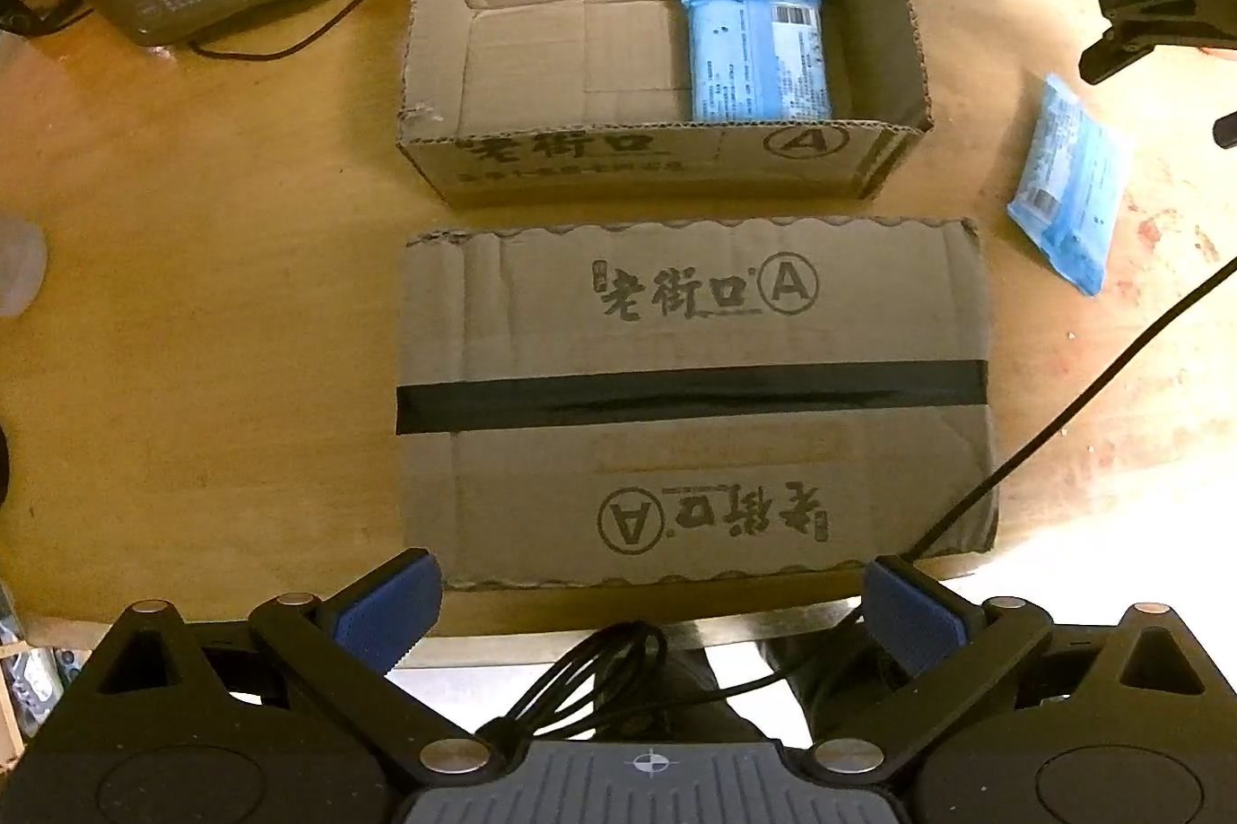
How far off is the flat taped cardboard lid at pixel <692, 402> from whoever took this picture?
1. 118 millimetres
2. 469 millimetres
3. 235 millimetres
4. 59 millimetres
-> 3
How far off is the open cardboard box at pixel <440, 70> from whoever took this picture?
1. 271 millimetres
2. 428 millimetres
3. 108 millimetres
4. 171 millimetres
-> 1
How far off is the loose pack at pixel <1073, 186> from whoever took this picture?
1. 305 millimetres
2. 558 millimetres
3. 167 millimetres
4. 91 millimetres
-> 1
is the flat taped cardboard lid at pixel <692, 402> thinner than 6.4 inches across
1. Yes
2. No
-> 1
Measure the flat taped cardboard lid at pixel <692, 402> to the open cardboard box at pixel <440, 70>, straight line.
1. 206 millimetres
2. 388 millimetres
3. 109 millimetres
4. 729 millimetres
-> 1
